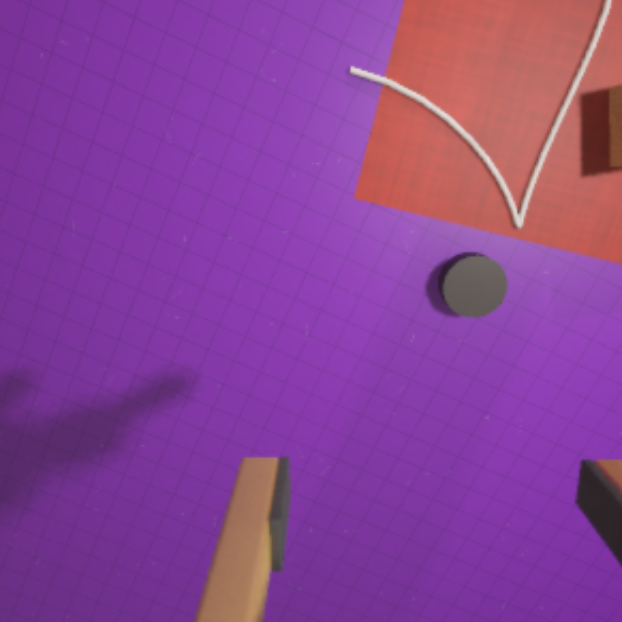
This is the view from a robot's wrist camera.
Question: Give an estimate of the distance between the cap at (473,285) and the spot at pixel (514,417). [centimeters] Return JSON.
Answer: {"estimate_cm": 12}

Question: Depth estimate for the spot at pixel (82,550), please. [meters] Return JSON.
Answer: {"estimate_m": 0.42}

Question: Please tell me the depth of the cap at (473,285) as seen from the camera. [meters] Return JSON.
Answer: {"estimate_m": 0.32}

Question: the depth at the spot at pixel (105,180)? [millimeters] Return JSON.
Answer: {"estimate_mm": 323}

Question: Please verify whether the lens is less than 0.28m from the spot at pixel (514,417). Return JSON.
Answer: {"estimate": false}

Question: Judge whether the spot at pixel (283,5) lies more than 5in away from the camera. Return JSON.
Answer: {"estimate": true}

